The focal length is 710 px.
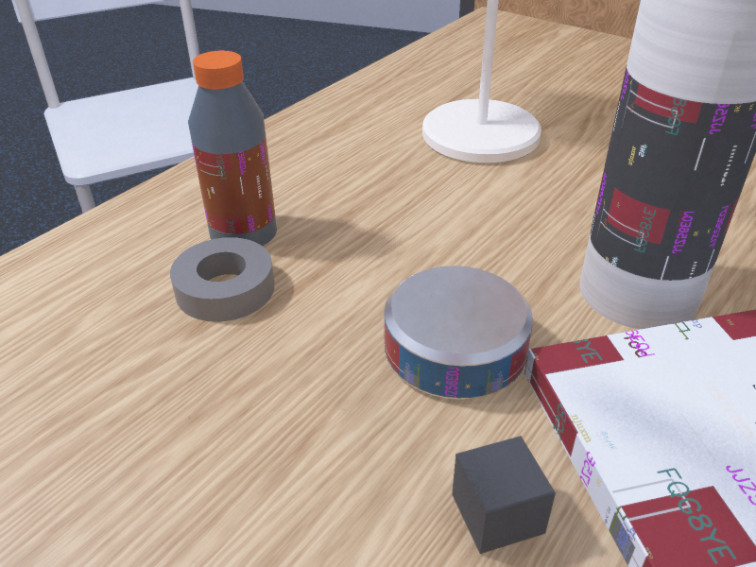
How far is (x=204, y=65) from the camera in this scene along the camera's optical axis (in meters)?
0.438

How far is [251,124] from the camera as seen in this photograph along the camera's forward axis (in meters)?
0.459

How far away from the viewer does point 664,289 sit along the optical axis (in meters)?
0.420

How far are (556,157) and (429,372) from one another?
0.994ft

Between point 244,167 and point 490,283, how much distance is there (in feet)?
0.590

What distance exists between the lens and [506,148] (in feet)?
1.957

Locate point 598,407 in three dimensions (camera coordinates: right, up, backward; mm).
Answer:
(113, -64, -364)

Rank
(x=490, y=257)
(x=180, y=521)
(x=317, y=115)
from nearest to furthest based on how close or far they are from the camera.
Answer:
(x=180, y=521), (x=490, y=257), (x=317, y=115)

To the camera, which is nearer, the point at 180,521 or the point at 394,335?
the point at 180,521

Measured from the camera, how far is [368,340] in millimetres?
436

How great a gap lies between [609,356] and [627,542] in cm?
10.8

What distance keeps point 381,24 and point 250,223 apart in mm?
3339

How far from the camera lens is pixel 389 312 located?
404mm

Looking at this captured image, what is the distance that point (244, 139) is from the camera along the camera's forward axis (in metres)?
0.458

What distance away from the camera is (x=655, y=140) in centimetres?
37.0

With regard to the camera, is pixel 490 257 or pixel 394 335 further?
pixel 490 257

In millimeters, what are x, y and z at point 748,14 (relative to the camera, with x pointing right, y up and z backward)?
(168, 122, -322)

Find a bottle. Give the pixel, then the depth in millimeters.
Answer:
(231, 151), 459 millimeters
